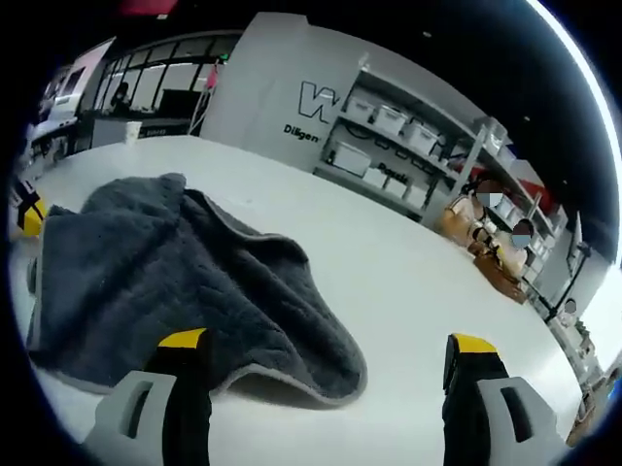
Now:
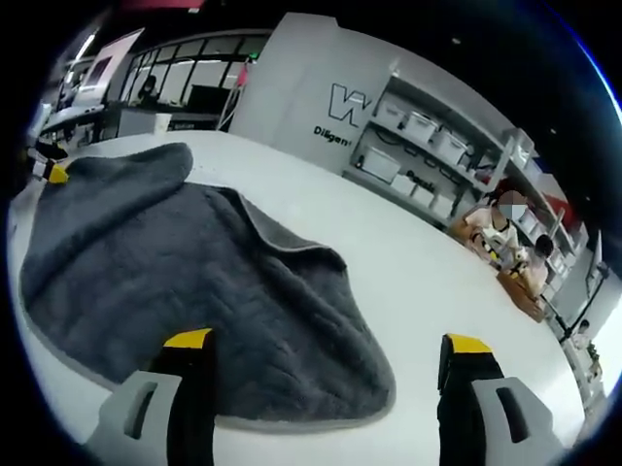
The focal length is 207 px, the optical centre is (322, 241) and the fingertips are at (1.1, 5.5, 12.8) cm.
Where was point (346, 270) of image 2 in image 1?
[308, 263]
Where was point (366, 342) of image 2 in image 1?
[333, 327]
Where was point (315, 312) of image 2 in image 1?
[283, 299]
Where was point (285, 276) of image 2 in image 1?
[253, 265]
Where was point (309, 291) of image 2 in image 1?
[275, 279]
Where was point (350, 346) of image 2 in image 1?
[318, 330]
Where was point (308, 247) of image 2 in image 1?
[272, 236]
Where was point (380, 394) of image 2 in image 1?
[351, 378]
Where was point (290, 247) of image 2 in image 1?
[255, 235]
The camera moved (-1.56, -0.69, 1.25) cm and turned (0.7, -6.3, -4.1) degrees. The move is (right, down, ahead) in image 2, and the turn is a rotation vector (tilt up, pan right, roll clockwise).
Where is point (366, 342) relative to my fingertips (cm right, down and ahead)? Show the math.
In image 1: (333, 327)
Lens distortion: too large to triangulate
Depth by eye ≈ 17.1 cm
Right of the camera ≈ 4.1 cm
Down from the camera ≈ 9.3 cm
From the fingertips = (right, down, depth) - fingertips = (4.1, 9.3, 17.1) - (1.1, 5.5, 12.8) = (3.0, 3.8, 4.3) cm
Between the fingers? no
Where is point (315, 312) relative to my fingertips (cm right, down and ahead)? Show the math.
In image 1: (283, 299)
Lens distortion: too large to triangulate
Depth by eye ≈ 18.0 cm
Right of the camera ≈ -0.6 cm
Down from the camera ≈ 6.4 cm
From the fingertips = (right, down, depth) - fingertips = (-0.6, 6.4, 18.0) - (1.1, 5.5, 12.8) = (-1.7, 0.9, 5.2) cm
Between the fingers? no
